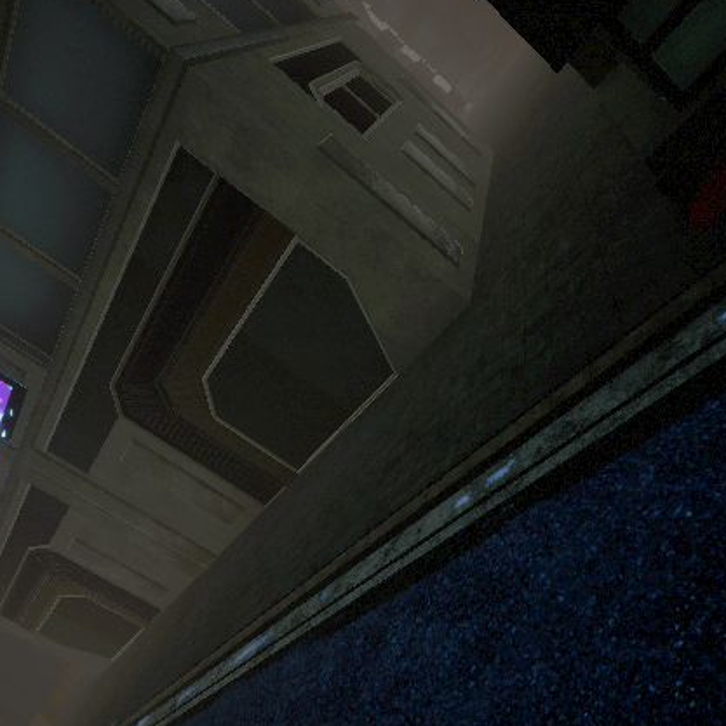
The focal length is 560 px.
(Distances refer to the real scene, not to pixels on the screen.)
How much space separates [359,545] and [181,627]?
955cm

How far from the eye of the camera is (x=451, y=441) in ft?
23.2

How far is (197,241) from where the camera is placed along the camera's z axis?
36.7ft

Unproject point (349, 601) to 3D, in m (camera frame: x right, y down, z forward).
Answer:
(-0.17, 3.00, 6.65)

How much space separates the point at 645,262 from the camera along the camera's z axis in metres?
5.85

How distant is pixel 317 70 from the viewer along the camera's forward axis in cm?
1409

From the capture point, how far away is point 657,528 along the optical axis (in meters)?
3.44

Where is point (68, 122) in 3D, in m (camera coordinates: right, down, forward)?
(-5.24, -4.20, 10.76)

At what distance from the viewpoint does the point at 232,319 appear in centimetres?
1190

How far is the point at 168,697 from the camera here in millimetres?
11214

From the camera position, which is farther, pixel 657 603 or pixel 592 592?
pixel 592 592

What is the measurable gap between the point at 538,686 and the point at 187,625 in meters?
12.9

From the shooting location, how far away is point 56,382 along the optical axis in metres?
13.9

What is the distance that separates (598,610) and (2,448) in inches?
670

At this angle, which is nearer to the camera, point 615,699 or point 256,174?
point 615,699

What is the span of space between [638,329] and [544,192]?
6.69 meters

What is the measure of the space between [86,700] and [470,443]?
77.9ft

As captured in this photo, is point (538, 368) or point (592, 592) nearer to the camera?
point (592, 592)

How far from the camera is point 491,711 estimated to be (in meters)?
3.55

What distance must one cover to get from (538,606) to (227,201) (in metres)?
9.04

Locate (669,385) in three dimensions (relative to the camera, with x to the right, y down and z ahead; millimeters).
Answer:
(2392, 194, 4295)

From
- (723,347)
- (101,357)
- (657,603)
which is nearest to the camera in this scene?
(657,603)

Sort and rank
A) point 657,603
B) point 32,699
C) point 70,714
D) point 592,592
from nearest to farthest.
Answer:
point 657,603
point 592,592
point 70,714
point 32,699
